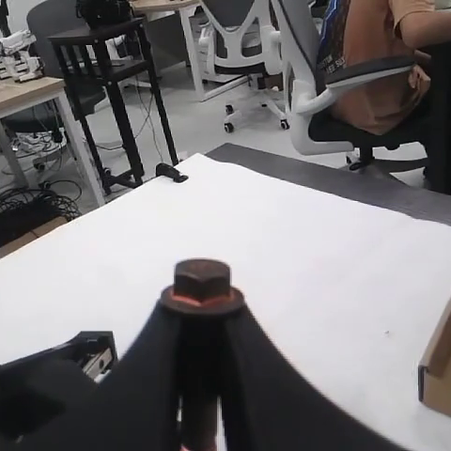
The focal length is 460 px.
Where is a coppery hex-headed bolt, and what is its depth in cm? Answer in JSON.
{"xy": [203, 279], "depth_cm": 10.6}
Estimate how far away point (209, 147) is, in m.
2.842
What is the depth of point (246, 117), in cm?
316.4
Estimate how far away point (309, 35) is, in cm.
161.4
